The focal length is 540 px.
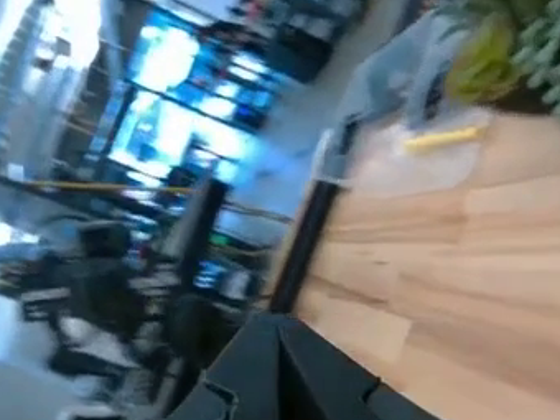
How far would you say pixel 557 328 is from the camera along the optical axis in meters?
0.32

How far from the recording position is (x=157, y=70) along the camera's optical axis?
514.2 centimetres

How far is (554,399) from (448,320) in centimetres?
12.3

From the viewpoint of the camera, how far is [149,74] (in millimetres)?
5121

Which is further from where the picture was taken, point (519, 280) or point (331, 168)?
point (331, 168)

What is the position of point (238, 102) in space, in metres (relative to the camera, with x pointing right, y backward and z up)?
(-0.429, -5.305, 1.044)

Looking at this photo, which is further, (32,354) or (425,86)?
(32,354)

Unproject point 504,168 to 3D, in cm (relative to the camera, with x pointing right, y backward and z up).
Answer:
(17.4, -43.8, 3.1)

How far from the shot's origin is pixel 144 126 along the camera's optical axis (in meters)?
5.10

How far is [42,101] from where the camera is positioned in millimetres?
4702

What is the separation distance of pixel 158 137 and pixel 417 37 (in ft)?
15.66

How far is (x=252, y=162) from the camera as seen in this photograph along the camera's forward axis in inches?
206.23

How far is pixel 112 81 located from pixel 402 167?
192.72 inches

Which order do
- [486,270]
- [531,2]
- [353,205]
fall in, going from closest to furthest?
[531,2] < [486,270] < [353,205]

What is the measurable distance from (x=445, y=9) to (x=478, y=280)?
0.697 ft

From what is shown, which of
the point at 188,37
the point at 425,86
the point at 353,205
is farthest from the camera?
the point at 188,37

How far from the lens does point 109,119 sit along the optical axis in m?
5.02

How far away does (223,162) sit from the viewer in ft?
17.32

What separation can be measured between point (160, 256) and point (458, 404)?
1.209ft

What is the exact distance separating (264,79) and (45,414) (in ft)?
11.93

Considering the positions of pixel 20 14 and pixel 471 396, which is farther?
pixel 20 14

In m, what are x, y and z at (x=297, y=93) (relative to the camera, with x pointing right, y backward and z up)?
(0.144, -5.170, 1.098)

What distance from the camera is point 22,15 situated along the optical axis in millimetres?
4499
